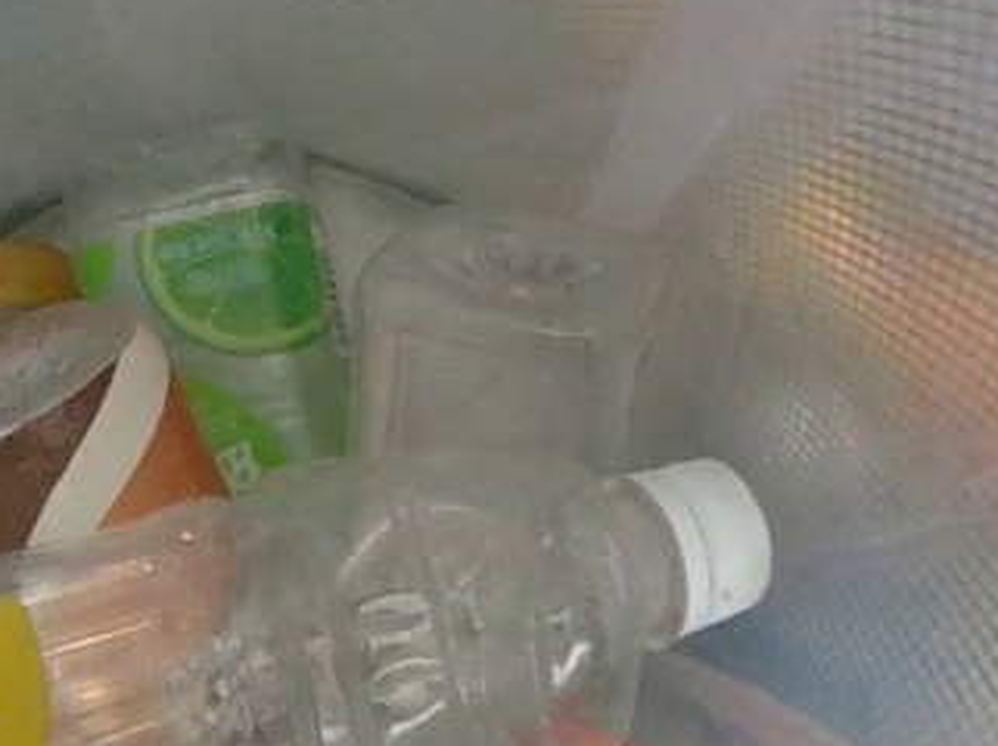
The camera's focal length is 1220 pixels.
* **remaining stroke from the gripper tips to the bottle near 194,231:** 19 centimeters
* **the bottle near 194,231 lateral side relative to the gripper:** Left
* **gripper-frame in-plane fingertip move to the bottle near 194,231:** Left: 9 centimeters; down: 6 centimeters
